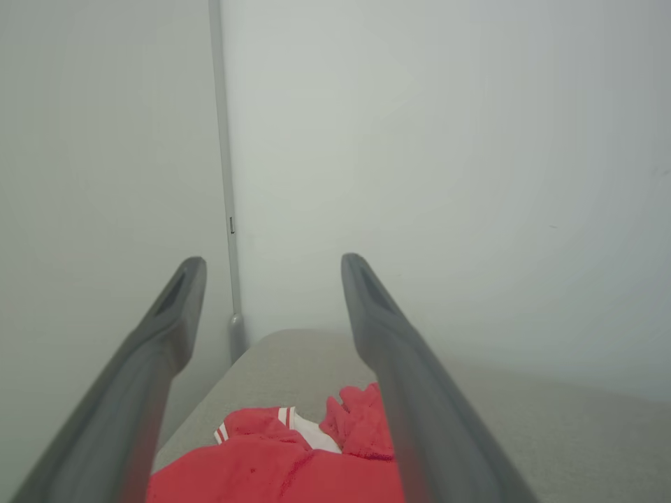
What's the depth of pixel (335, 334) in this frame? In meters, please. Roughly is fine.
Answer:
0.55 meters
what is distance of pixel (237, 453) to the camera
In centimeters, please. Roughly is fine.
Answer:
28 centimeters
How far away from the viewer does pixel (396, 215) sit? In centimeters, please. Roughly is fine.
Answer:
61 centimeters
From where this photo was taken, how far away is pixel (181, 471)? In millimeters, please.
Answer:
268 millimeters
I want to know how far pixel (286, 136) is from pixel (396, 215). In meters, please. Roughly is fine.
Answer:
0.24 meters
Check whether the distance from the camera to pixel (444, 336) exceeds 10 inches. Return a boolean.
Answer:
True
